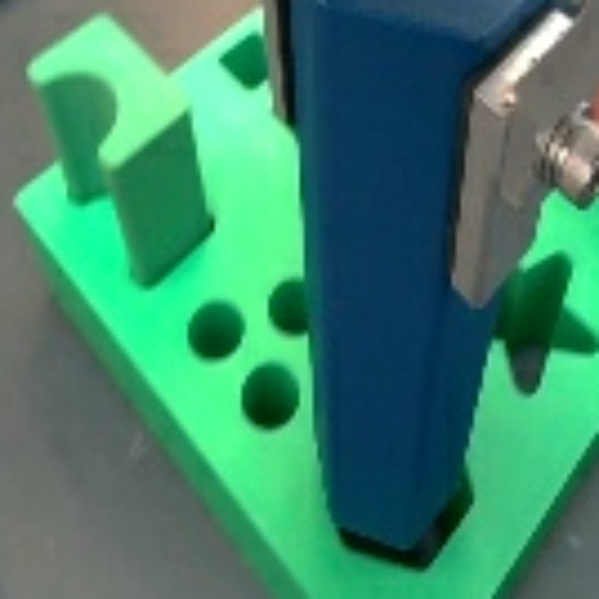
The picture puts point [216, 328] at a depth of 0.29 metres.
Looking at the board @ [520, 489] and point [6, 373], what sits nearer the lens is the board @ [520, 489].
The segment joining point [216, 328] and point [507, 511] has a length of 0.13 metres.
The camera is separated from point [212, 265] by 0.29 metres.
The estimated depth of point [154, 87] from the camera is 0.26 metres.
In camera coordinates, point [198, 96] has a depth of 0.34 metres.
